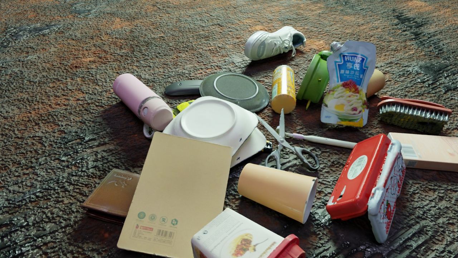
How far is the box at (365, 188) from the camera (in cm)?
58.3
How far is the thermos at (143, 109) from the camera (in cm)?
74.5
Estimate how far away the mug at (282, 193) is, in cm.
56.3
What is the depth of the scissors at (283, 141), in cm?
66.5
